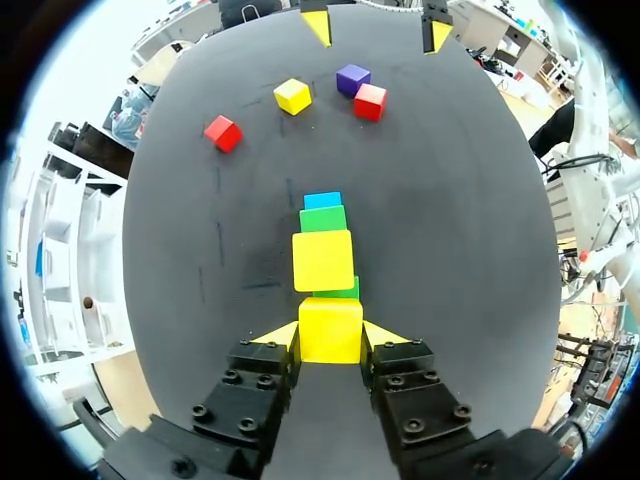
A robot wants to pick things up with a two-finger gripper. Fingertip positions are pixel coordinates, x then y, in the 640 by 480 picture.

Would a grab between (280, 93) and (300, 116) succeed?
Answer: Yes

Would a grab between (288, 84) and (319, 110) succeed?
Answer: Yes

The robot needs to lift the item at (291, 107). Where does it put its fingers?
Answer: [[261, 109], [328, 96]]

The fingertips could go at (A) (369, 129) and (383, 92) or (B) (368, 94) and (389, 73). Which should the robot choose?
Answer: A

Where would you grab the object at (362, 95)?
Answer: [[342, 121], [390, 94]]

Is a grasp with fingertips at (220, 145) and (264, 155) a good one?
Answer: No

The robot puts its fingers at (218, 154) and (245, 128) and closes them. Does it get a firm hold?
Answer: Yes

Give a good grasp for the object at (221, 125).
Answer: [[199, 153], [258, 121]]

